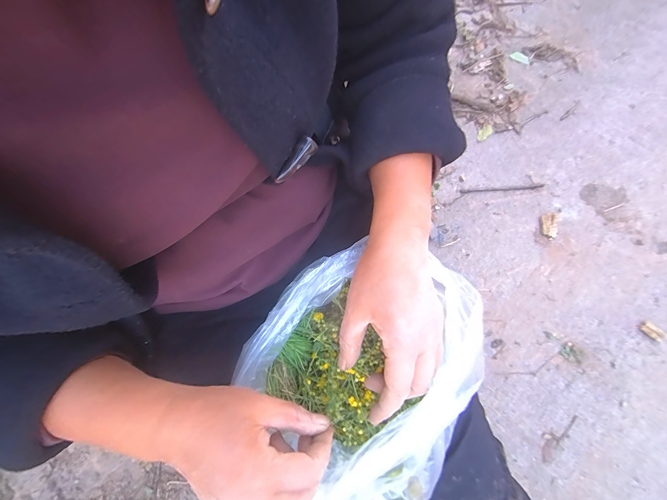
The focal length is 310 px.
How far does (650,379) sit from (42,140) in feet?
2.98

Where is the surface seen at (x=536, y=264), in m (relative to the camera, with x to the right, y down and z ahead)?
(0.450, 0.032, 0.686)

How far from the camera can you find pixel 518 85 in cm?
89.4

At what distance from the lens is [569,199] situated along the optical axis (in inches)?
29.33

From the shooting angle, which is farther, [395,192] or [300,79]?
[395,192]

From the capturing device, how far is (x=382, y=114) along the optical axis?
0.26m

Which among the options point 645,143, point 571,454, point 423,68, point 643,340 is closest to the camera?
point 423,68

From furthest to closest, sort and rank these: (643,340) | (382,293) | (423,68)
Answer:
(643,340)
(423,68)
(382,293)

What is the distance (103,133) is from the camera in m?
0.15

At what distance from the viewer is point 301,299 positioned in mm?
269

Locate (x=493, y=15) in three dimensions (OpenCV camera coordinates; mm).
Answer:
(542, -794, 1043)

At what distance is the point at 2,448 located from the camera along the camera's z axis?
218 mm

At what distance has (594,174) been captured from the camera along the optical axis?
770 mm

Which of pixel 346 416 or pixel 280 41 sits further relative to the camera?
pixel 346 416

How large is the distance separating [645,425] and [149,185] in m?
0.84

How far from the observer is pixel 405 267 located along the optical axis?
235 millimetres

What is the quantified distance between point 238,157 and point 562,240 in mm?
780

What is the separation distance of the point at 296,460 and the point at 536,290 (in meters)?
0.65

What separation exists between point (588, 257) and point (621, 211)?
0.16m

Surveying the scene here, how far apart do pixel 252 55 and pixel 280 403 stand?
0.774 ft

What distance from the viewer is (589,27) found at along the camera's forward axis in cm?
99.2

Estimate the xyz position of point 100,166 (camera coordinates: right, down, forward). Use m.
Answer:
(-0.118, -0.042, 0.156)

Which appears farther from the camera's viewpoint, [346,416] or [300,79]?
[346,416]
